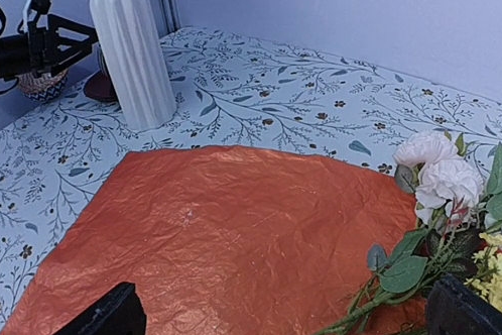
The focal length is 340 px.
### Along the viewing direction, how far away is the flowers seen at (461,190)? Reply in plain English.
It's roughly 26.5 centimeters from the lens.

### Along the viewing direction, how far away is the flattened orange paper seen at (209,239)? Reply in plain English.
It's roughly 29.5 centimeters from the lens.

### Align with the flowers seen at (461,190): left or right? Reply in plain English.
Right!

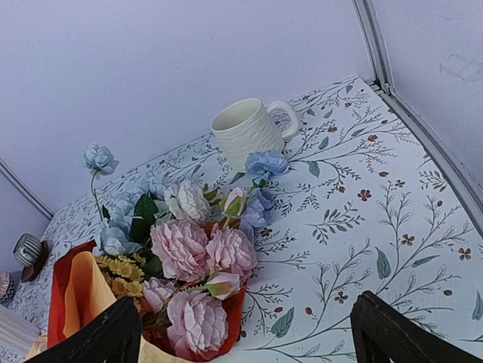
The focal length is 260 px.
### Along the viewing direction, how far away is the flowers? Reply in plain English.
It's roughly 25.7 centimeters from the lens.

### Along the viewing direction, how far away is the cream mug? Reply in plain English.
It's roughly 36.3 centimeters from the lens.

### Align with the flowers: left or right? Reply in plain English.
Left!

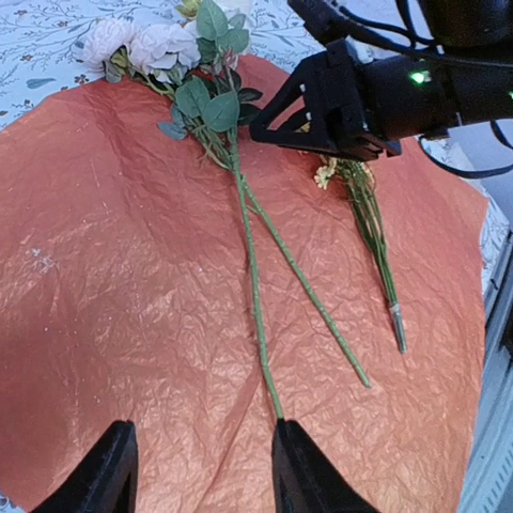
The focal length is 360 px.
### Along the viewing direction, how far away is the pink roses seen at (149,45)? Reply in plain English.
It's roughly 31.6 centimeters from the lens.

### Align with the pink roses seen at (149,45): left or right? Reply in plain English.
Left!

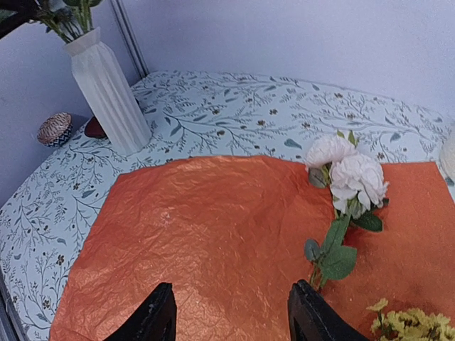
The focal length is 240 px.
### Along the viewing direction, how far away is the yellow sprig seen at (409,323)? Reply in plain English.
It's roughly 14.8 centimeters from the lens.

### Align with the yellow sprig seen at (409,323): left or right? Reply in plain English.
Right!

